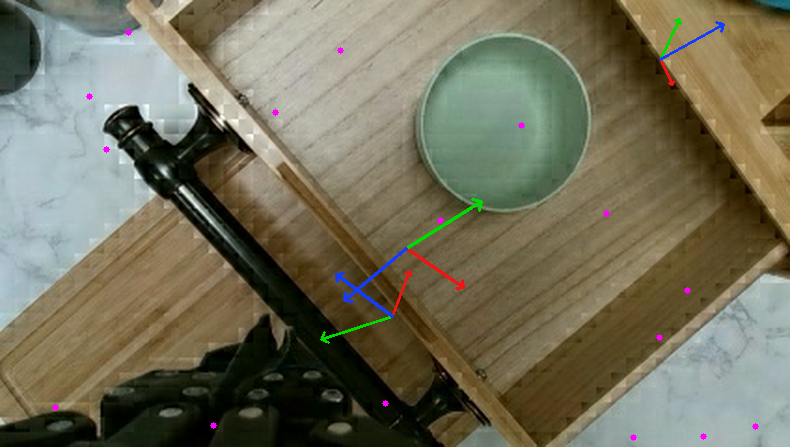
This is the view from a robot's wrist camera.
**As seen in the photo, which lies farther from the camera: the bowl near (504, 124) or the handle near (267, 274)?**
bowl

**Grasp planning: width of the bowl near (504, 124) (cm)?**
11.7

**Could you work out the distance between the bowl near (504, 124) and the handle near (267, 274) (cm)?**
20.0

